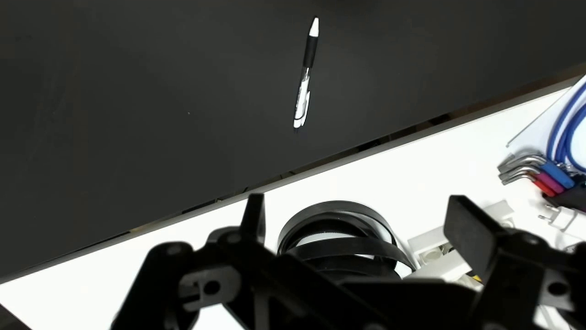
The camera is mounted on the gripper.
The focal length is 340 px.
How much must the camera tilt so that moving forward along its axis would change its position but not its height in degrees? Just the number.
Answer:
58
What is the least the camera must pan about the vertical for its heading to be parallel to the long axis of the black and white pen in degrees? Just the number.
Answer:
12
